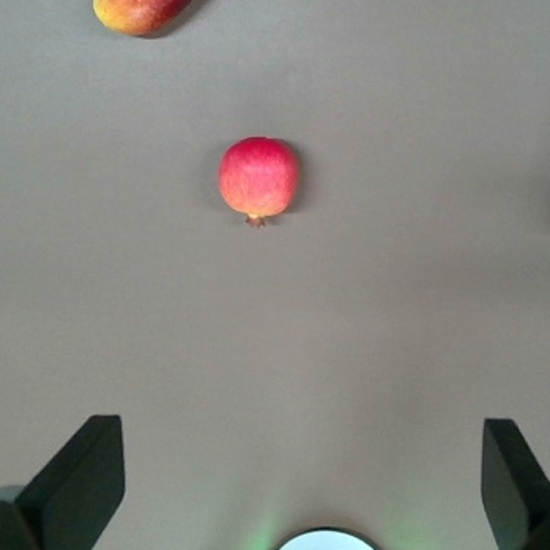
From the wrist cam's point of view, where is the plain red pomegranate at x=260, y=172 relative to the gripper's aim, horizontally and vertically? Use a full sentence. The in-plane displacement between the gripper axis and the plain red pomegranate at x=260, y=172 amounts to 6.5cm left and 7.0cm up.
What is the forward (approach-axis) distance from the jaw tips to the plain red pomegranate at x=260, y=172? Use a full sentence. Along where the gripper points, the separation between its tips and the plain red pomegranate at x=260, y=172 is 41.4cm.
